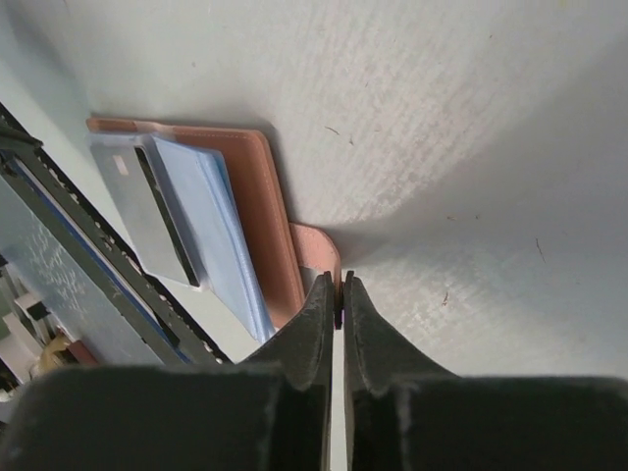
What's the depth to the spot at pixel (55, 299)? 65.8 cm
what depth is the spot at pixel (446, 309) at 14.8 cm
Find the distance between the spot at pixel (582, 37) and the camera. 8.3 cm
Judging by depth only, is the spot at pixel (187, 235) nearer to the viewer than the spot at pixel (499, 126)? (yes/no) no
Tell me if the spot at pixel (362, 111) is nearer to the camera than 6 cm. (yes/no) no
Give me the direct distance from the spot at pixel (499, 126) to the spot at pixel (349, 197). 6.0 cm
